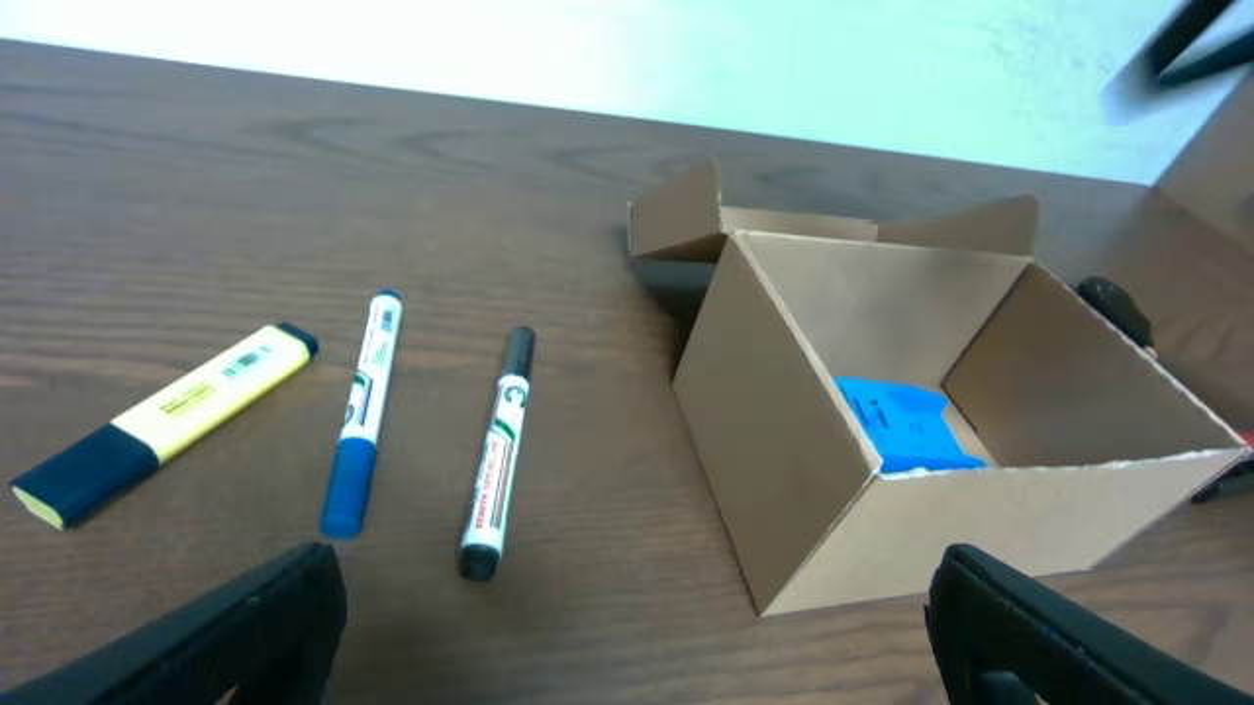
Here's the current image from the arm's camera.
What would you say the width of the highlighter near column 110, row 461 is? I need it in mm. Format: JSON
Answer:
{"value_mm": 24}
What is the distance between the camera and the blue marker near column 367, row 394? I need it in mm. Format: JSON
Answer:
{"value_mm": 278}
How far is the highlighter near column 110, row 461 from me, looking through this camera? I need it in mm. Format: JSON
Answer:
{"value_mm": 228}
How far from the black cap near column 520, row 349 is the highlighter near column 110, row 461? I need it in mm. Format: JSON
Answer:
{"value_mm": 168}
